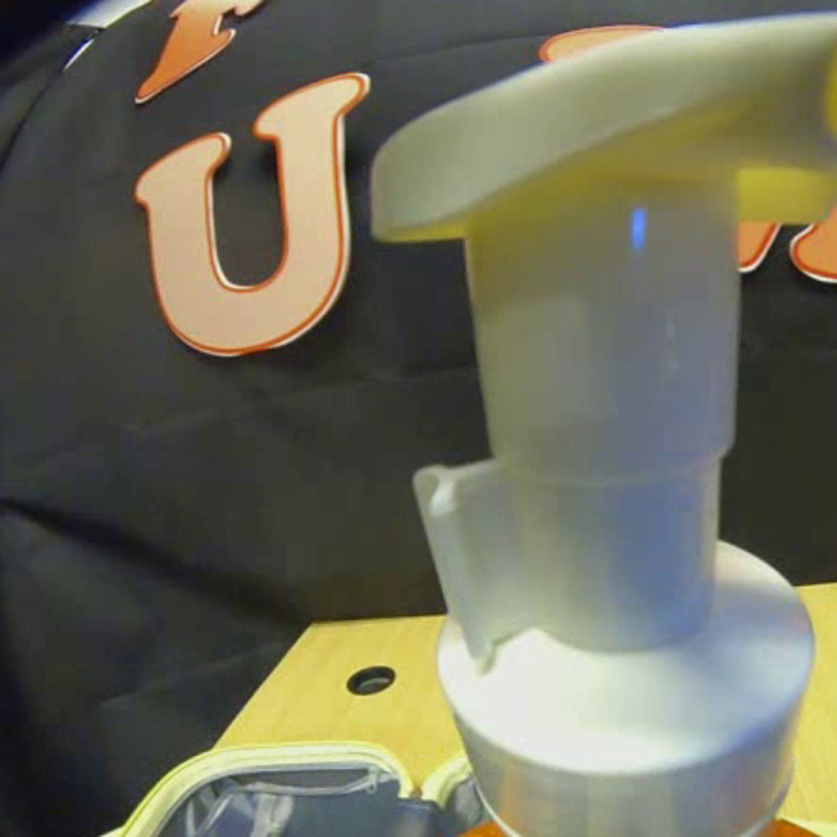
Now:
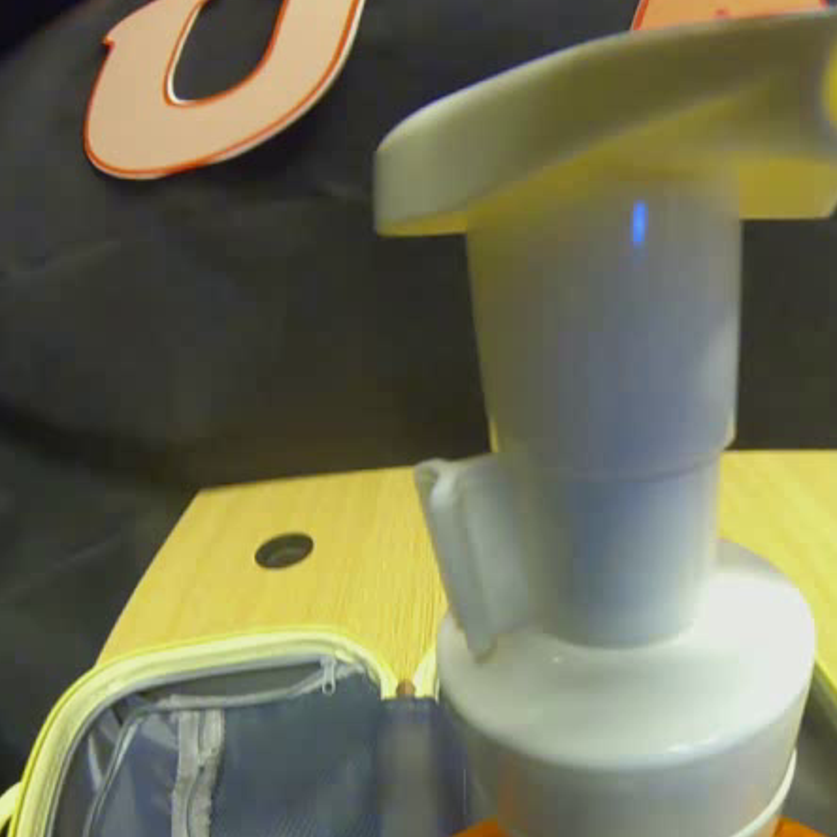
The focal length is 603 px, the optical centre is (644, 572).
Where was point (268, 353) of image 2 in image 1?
[353, 512]
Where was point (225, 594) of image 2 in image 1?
[319, 711]
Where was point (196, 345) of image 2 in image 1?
[294, 503]
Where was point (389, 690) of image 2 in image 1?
[405, 793]
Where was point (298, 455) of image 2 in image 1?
[390, 596]
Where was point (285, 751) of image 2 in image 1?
[331, 828]
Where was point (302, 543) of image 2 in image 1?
[387, 675]
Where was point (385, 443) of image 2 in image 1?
hidden
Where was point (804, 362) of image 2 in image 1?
out of view
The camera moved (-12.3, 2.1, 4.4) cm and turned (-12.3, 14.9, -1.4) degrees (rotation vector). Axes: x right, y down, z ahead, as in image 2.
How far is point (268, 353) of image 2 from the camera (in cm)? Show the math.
Same point in image 1: (353, 512)
Lens distortion: too large to triangulate
Depth by eye ≈ 43.5 cm
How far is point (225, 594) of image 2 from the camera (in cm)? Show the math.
Same point in image 1: (319, 711)
Lens distortion: too large to triangulate
Depth by eye ≈ 43.8 cm
